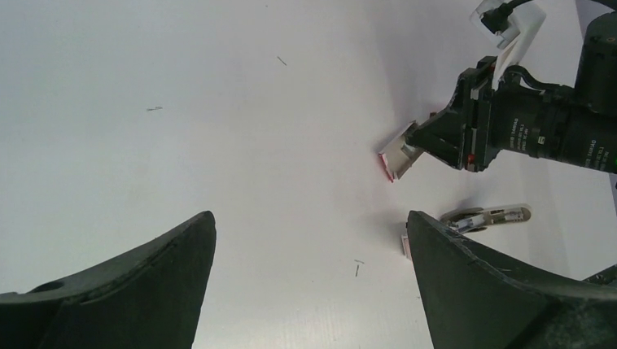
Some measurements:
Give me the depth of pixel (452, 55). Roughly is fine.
Roughly 0.49 m.
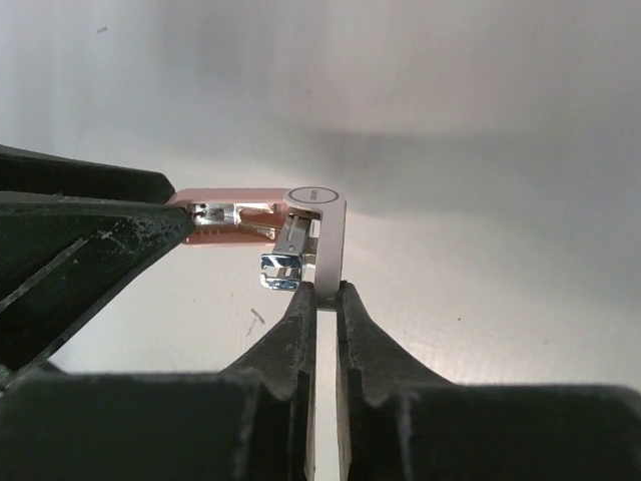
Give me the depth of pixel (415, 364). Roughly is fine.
Roughly 0.08 m.
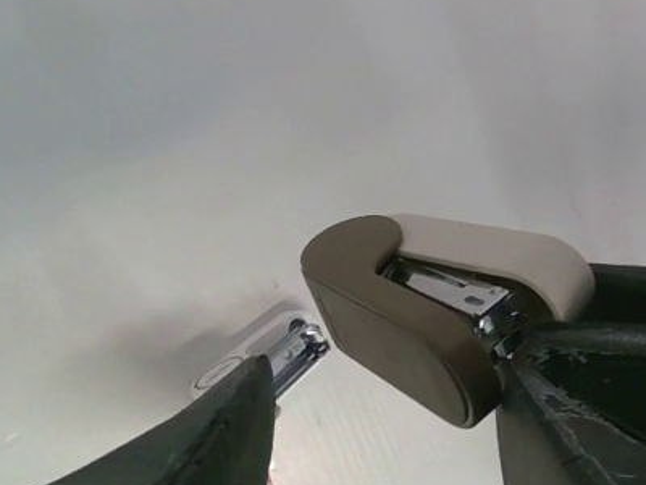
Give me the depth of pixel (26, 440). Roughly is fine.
Roughly 0.24 m.
